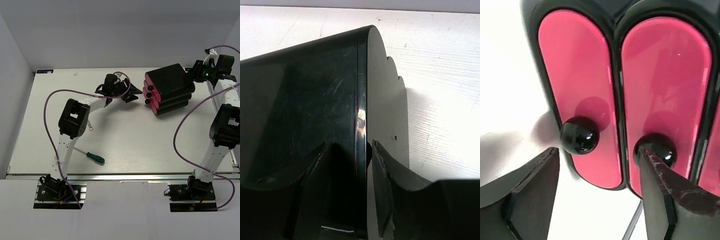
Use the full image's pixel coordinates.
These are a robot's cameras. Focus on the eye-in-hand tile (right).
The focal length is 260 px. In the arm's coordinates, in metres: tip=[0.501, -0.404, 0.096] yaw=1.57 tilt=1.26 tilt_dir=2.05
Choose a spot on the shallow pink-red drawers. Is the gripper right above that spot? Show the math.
Shallow pink-red drawers: pixel (667, 88)
Going straight down, the gripper lands at: (503, 134)
Gap right in the image ≈ 0.034 m
Gap up in the image ≈ 0.031 m
Image right, in the arm's axes = (cos(yaw), sin(yaw)) = (cos(1.57), sin(1.57)) = (0.001, 1.000)
Image up, in the arm's axes = (-sin(yaw), cos(yaw)) = (-1.000, 0.001)
Move = gap right × image right + gap up × image up = 0.034 × (0.001, 1.000) + 0.031 × (-1.000, 0.001) = (-0.031, 0.034) m
New position = tip + move = (0.501, -0.404) + (-0.031, 0.034) = (0.470, -0.370) m
Length of the move = √((-0.031)² + 0.034²) = 0.046 m
Lined up (within 0.02 m)? 0.046 ≥ 0.02, so no
